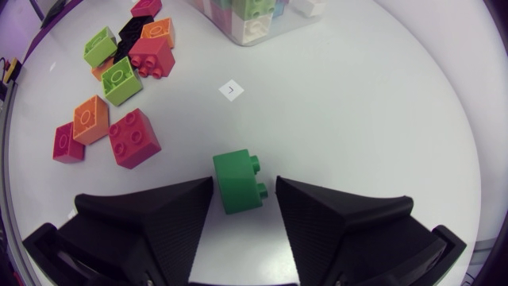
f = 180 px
<question>narrower than 4 centimetres, the green brick at x=236, y=184?</question>
<answer>Yes.</answer>
